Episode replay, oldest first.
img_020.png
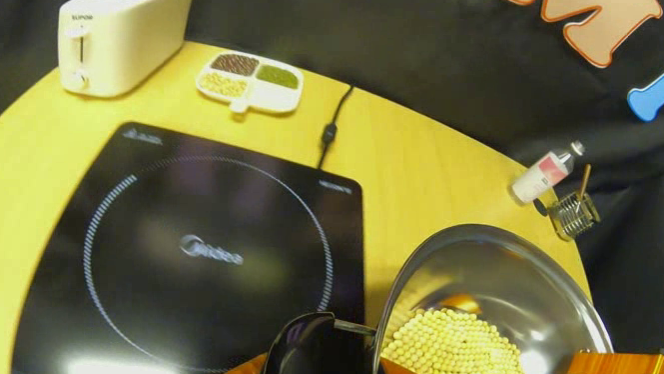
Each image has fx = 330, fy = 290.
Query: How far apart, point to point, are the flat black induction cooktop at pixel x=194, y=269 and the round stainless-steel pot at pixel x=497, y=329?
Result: Roughly 0.249 m.
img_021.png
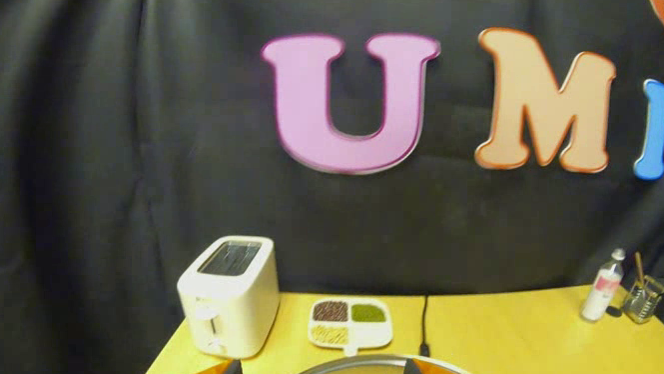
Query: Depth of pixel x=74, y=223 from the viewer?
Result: Roughly 0.455 m.
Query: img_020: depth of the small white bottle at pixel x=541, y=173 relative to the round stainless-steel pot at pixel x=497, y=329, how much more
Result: Roughly 0.291 m.
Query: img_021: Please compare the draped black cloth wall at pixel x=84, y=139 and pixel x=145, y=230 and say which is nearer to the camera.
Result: The draped black cloth wall at pixel x=84, y=139.
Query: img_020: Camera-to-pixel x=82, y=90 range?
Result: Roughly 0.307 m.
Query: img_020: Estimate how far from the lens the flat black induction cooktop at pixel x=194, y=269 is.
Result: Roughly 0.207 m.
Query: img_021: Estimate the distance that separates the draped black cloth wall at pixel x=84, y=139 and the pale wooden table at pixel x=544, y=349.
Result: Roughly 0.974 m.
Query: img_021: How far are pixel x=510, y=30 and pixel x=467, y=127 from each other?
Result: Roughly 0.238 m.
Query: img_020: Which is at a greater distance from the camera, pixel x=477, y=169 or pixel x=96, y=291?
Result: Pixel x=477, y=169.
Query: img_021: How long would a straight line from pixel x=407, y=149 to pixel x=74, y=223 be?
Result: Roughly 0.637 m.
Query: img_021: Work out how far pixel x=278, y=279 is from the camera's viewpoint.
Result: Roughly 0.643 m.
